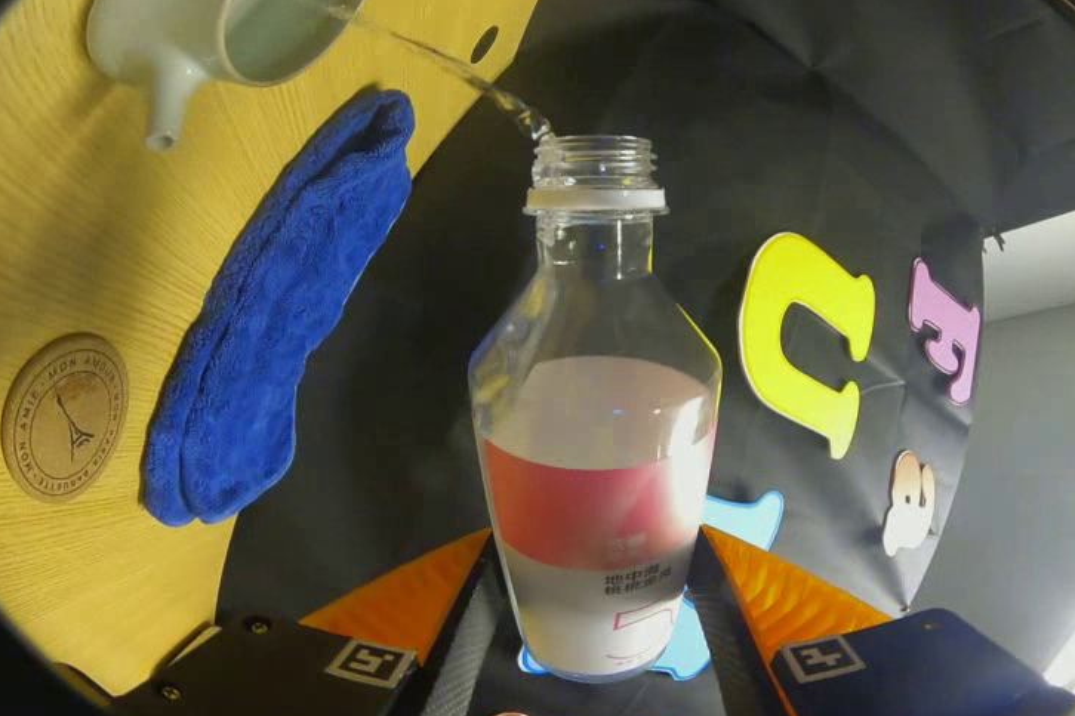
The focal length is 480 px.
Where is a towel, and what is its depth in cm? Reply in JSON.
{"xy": [216, 450], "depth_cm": 22.0}
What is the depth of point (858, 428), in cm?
72.4
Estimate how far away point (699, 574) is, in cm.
11.4
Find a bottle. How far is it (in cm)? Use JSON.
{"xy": [593, 361], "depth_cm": 8.9}
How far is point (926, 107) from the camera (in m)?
0.728
